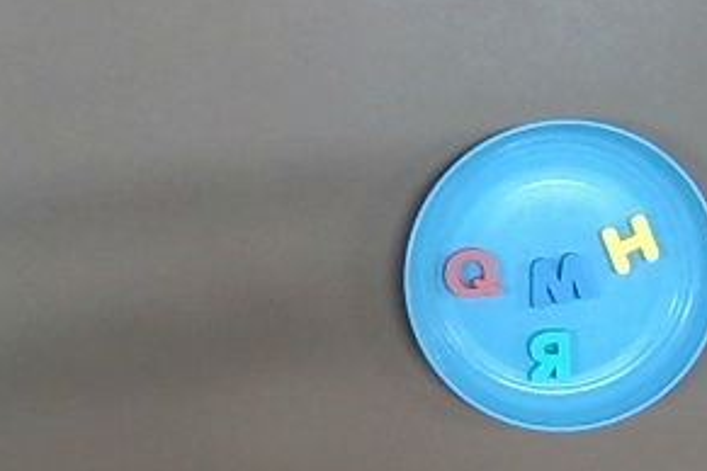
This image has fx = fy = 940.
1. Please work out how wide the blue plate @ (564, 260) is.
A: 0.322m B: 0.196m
B
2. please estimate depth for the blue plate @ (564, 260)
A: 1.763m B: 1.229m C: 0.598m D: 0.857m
C
